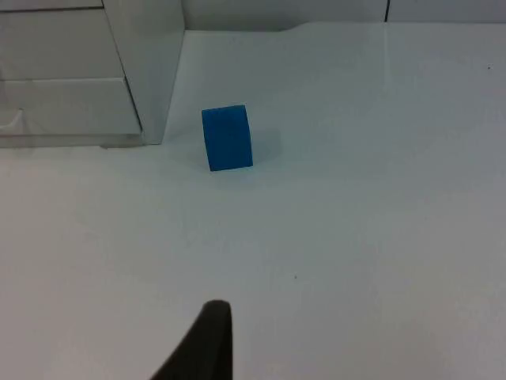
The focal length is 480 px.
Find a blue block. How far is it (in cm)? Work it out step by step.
Location: (227, 138)
Edges: (223, 108), (231, 168)
Span in the image = sqrt((231 - 223)^2 + (168 - 108)^2) = 61 px
Real span: about 6.6 cm
Distance from the camera = focal length * real span / span in the image = 480 * 6.6 / 61 = 51.9 cm
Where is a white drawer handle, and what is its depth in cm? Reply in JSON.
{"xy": [16, 118], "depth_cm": 53.9}
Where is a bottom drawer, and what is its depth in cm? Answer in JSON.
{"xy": [67, 107], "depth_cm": 53.0}
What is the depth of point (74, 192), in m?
0.534
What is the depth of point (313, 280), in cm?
44.5
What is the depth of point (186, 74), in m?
0.663
